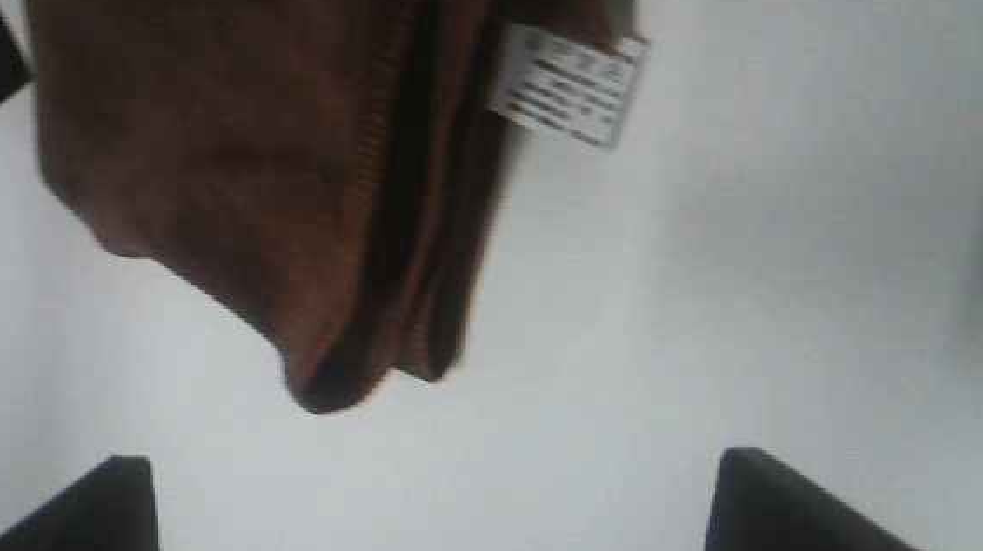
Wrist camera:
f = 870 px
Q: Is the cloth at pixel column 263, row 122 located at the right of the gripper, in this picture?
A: no
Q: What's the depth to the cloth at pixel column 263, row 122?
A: Roughly 213 millimeters from the viewpoint.
